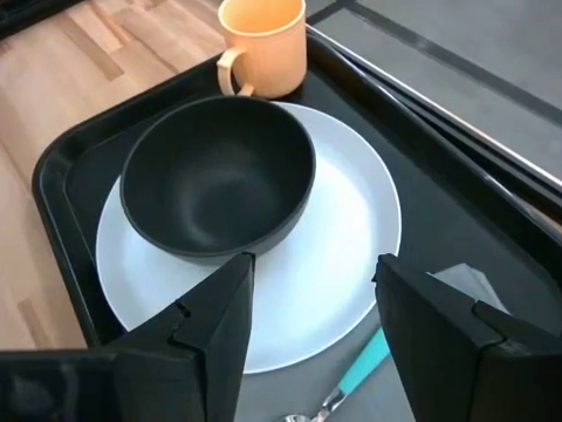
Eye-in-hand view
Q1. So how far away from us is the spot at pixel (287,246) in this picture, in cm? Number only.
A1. 33.5

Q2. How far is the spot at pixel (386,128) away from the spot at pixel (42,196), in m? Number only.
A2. 0.347

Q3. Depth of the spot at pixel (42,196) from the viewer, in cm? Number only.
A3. 36.4

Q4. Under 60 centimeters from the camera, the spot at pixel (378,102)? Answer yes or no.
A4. Yes.

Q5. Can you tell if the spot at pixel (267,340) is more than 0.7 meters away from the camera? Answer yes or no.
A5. No.

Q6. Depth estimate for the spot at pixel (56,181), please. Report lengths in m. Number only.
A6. 0.389

